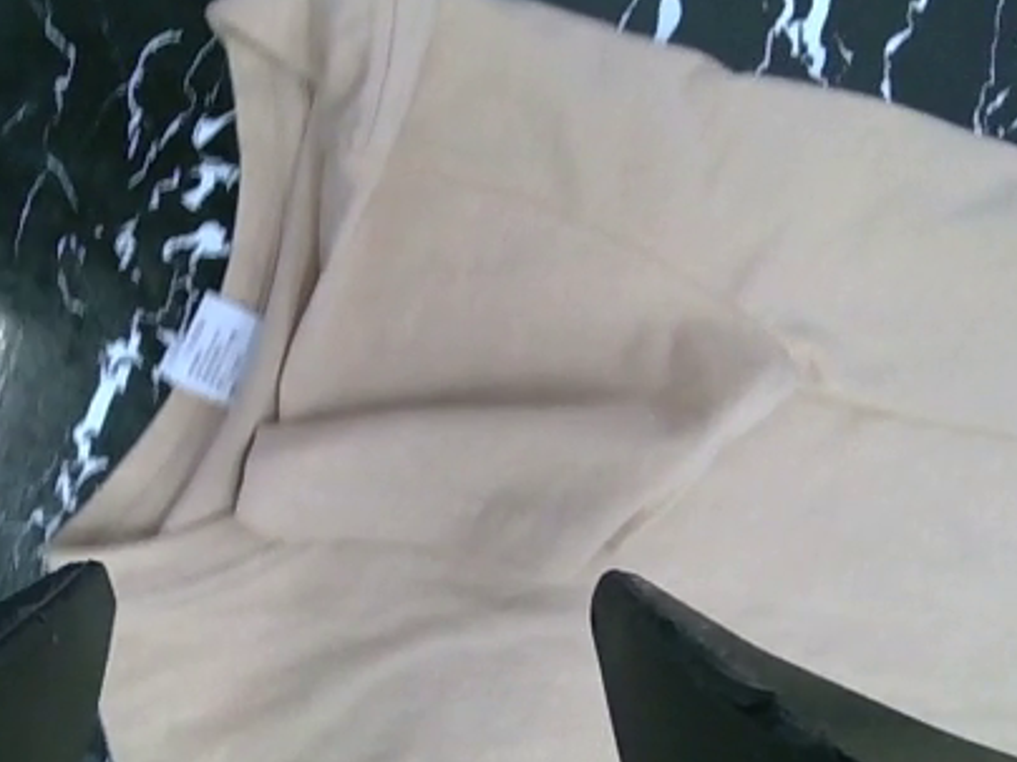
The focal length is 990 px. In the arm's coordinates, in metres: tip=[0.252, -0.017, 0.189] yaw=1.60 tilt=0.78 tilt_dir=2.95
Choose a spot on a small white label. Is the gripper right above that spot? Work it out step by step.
Small white label: pixel (205, 360)
Spot straight below the gripper: (242, 468)
Offset right in the image ≈ -0.012 m
Offset up in the image ≈ 0.035 m
Image right, in the arm's axes = (cos(yaw), sin(yaw)) = (cos(1.60), sin(1.60)) = (-0.029, 1.000)
Image up, in the arm's axes = (-sin(yaw), cos(yaw)) = (-1.000, -0.029)
Move = offset right × image right + offset up × image up = -0.012 × (-0.029, 1.000) + 0.035 × (-1.000, -0.029) = (-0.035, -0.013) m
New position = tip + move = (0.252, -0.017) + (-0.035, -0.013) = (0.217, -0.030) m
Length of the move = √((-0.035)² + (-0.013)²) = 0.037 m
Lined up (within 0.02 m)? 0.037 ≥ 0.02, so no
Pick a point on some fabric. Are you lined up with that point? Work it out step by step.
Fabric: pixel (804, 358)
Spot straight below the gripper: (242, 468)
Offset right in the image ≈ 0.211 m
Offset up in the image ≈ 0.039 m
Image right, in the arm's axes = (cos(yaw), sin(yaw)) = (cos(1.60), sin(1.60)) = (-0.029, 1.000)
Image up, in the arm's axes = (-sin(yaw), cos(yaw)) = (-1.000, -0.029)
Move = offset right × image right + offset up × image up = 0.211 × (-0.029, 1.000) + 0.039 × (-1.000, -0.029) = (-0.045, 0.210) m
New position = tip + move = (0.252, -0.017) + (-0.045, 0.210) = (0.207, 0.193) m
Length of the move = √((-0.045)² + 0.210²) = 0.215 m
Lined up (within 0.02 m)? 0.215 ≥ 0.02, so no
